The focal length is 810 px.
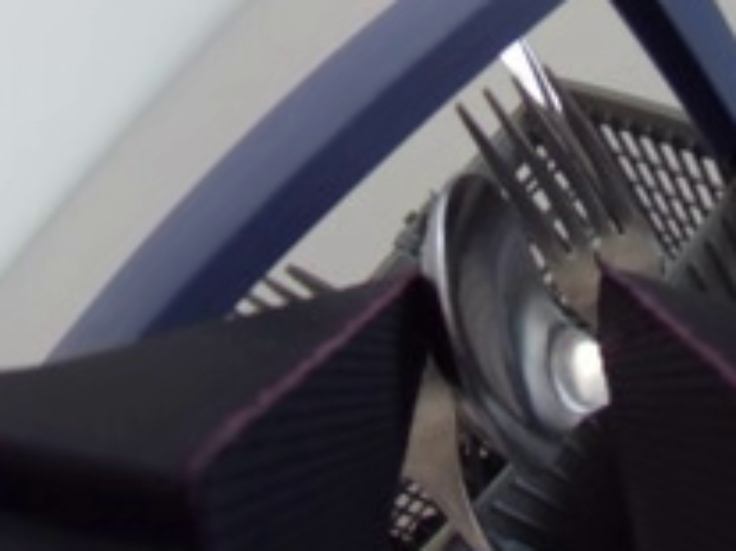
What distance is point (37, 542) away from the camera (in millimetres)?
48

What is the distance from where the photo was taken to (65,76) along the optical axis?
0.615 meters

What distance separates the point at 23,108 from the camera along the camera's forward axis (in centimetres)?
60.9

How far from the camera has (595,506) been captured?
18.8cm

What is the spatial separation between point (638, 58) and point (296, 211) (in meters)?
0.313

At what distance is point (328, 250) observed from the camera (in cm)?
43.0

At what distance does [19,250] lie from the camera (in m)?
0.661

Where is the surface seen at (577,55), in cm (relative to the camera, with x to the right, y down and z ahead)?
(10.8, -11.3, 39.5)

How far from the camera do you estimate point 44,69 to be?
0.605m

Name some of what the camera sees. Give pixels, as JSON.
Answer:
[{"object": "spoon", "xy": [542, 314]}]

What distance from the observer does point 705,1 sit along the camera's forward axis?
12.9cm

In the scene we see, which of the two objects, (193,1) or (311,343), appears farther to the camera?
(193,1)

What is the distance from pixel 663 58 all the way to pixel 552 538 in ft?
0.377

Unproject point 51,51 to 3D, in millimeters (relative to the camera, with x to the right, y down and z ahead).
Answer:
(-261, -165, 601)

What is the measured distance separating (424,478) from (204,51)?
540 mm

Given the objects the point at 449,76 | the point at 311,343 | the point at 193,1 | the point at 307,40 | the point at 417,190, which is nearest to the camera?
the point at 311,343

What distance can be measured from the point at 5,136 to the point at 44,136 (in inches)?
1.35

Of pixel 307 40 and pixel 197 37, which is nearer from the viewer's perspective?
pixel 307 40
